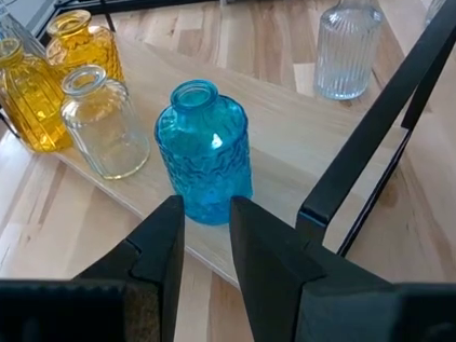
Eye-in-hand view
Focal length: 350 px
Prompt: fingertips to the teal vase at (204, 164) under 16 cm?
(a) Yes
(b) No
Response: a

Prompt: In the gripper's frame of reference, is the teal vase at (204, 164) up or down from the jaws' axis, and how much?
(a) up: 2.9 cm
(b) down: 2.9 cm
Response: b

